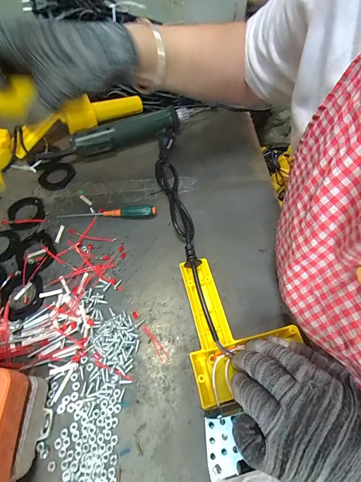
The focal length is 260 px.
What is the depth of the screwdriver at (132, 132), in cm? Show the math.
Opposite edges: (72, 149), (208, 109)
Real span across the line of sight ≈ 25.0 cm
Apparent span = sqrt((208 - 72)^2 + (149 - 109)^2) = 142 px
Distance = focal length * real span / apparent span = 260 * 25.0 / 142 = 45.8 cm
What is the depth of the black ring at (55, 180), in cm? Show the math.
Opposite edges: (38, 177), (74, 177)
Real span across the line of sight ≈ 5.9 cm
Apparent span = 74 - 38 = 36 px
Distance = focal length * real span / apparent span = 260 * 5.9 / 36 = 42.6 cm
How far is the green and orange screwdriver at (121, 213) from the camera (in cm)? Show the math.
Opposite edges: (58, 215), (155, 215)
Real span across the line of sight ≈ 14.3 cm
Apparent span = 155 - 58 = 97 px
Distance = focal length * real span / apparent span = 260 * 14.3 / 97 = 38.3 cm
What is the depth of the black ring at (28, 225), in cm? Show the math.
Opposite edges: (7, 213), (45, 213)
Real span across the line of sight ≈ 5.8 cm
Apparent span = 45 - 7 = 38 px
Distance = focal length * real span / apparent span = 260 * 5.8 / 38 = 39.7 cm
